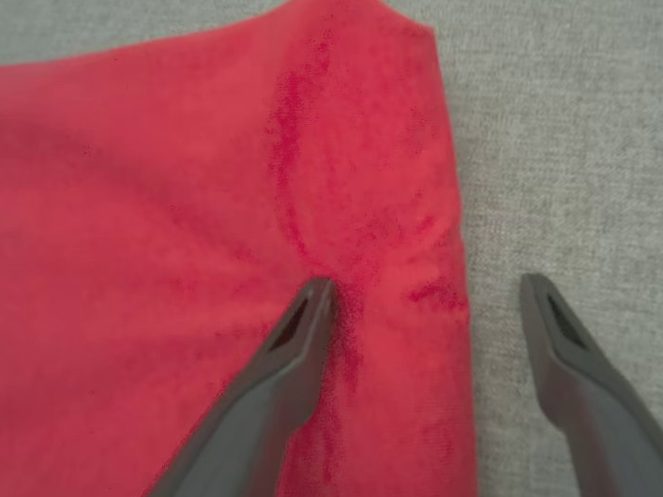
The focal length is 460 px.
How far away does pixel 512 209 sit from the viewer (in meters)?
0.11

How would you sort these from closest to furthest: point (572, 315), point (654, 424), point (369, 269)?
point (654, 424)
point (572, 315)
point (369, 269)

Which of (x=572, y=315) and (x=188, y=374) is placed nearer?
(x=572, y=315)

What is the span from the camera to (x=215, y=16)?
0.17 m

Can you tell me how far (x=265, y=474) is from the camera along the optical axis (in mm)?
72

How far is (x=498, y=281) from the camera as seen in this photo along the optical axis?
105mm

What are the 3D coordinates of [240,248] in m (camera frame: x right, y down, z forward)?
(-0.021, 0.000, 0.117)

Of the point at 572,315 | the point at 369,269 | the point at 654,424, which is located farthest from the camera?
the point at 369,269

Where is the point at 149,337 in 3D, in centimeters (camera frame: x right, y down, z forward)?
(-4.3, 2.1, 11.9)

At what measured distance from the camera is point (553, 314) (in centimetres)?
8.7

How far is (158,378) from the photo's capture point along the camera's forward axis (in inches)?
4.55

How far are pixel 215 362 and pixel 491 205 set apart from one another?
7.6 centimetres

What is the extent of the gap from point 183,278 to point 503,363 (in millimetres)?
79

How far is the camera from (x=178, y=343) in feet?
0.38

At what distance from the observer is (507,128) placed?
0.12 m

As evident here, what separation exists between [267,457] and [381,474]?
3.2 cm

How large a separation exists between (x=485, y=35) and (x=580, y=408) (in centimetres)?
10.7

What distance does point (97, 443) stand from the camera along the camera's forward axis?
0.11 metres

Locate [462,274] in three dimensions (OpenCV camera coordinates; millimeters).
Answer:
(30, 6, 102)

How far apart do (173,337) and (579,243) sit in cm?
9.9

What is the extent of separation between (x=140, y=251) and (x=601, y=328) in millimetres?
111

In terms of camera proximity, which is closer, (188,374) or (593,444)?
(593,444)
